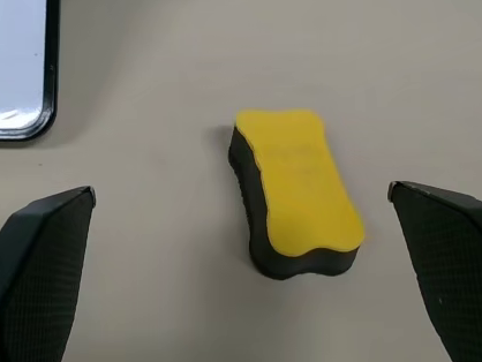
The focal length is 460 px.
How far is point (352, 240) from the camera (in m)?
0.15
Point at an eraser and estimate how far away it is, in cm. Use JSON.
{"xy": [298, 190], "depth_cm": 16.2}
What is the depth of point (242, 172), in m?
0.18
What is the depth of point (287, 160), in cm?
17.1
